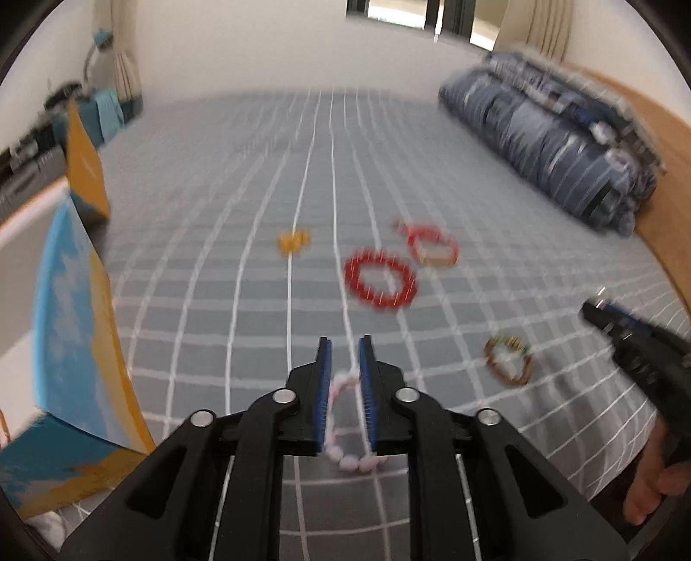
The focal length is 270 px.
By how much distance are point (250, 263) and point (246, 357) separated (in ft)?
0.35

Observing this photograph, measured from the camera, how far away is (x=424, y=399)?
0.242ft

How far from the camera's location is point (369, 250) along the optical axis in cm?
29.4

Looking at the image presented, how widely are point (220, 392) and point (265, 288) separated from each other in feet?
0.35

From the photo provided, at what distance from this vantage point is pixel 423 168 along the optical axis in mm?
543

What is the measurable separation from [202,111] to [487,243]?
1029 mm

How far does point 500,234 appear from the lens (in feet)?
1.18

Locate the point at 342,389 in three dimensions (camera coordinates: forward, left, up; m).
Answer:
(0.182, 0.001, -0.077)

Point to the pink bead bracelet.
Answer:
(346,458)

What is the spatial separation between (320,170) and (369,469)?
0.46 meters

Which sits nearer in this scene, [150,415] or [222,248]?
[150,415]

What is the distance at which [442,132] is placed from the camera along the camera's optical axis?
788 mm

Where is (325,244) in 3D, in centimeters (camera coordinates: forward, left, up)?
(29.7, 2.0, 4.5)

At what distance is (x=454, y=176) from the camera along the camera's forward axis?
532 millimetres

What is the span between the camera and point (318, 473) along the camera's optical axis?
0.14m

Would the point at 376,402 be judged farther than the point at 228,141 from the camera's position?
No

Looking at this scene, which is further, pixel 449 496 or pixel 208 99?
pixel 208 99

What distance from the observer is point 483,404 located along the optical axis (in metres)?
0.18
